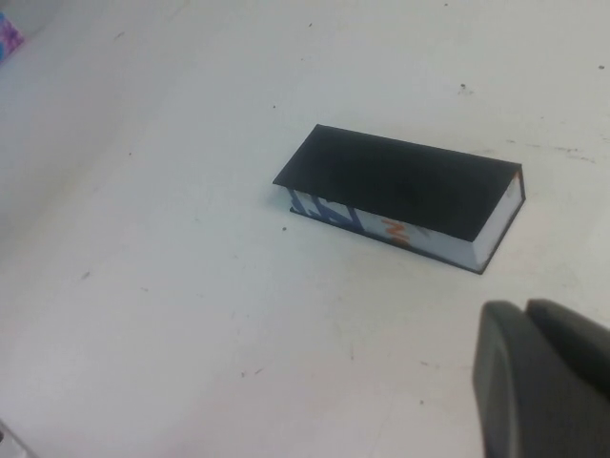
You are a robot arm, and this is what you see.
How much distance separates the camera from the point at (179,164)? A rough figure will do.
57 centimeters
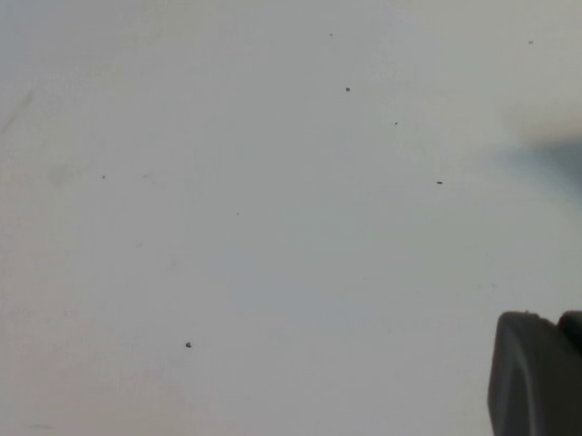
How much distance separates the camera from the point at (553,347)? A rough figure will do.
10 centimeters
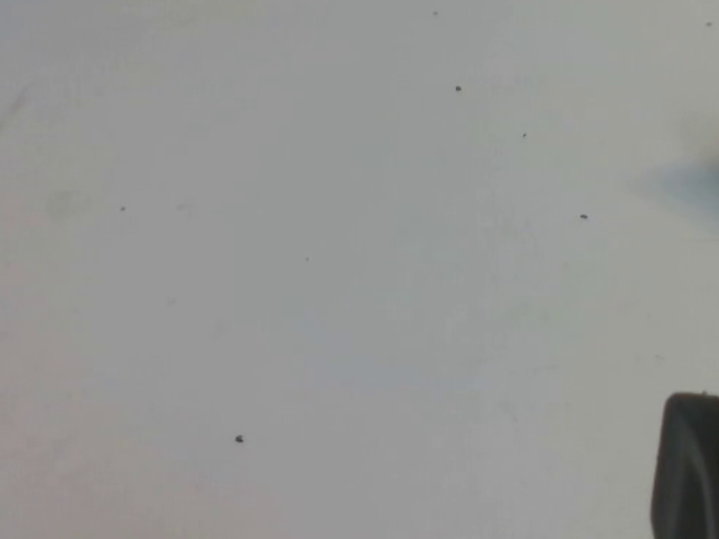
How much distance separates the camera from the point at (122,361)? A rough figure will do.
30 centimeters
